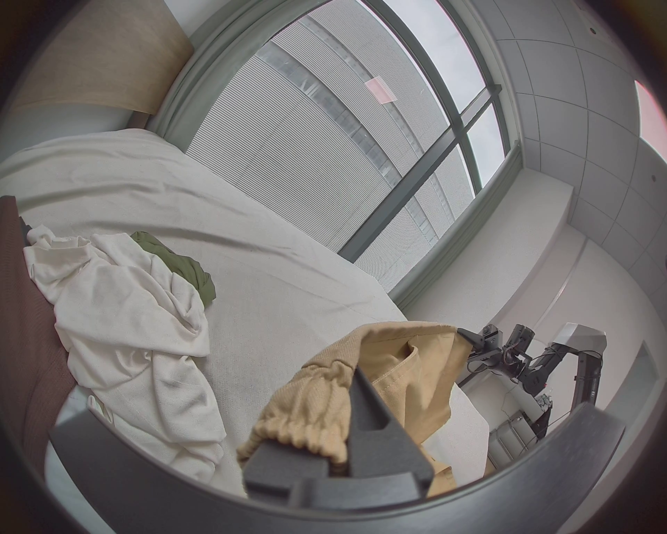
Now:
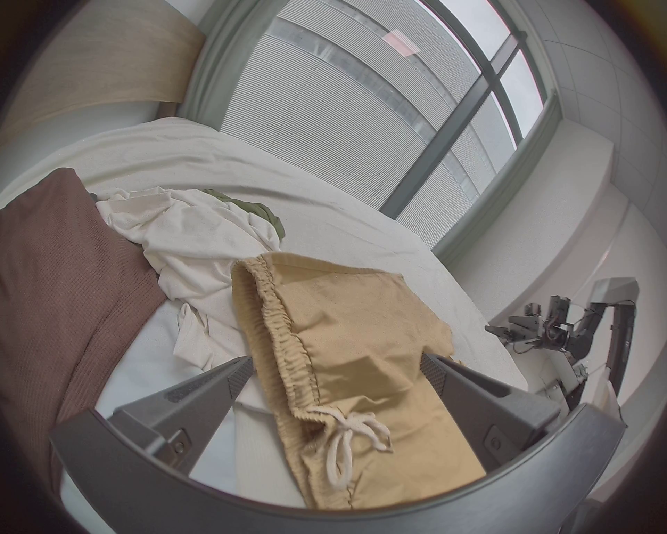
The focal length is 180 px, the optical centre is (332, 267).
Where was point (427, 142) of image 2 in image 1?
[392, 186]
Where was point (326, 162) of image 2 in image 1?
[289, 199]
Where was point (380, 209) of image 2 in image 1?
[340, 251]
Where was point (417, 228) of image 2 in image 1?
[375, 270]
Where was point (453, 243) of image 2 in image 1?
[411, 286]
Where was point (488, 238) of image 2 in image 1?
[445, 280]
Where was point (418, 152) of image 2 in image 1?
[382, 197]
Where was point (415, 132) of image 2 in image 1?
[382, 176]
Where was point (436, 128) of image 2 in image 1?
[402, 174]
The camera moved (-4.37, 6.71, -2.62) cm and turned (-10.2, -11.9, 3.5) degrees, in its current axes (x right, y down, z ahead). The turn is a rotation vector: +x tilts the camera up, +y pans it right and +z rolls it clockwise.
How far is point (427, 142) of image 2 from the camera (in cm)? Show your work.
In image 1: (392, 186)
Lens distortion: too large to triangulate
Depth by eye ≈ 113.9 cm
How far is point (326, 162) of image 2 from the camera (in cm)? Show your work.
In image 1: (289, 199)
Lens distortion: too large to triangulate
Depth by eye ≈ 109.4 cm
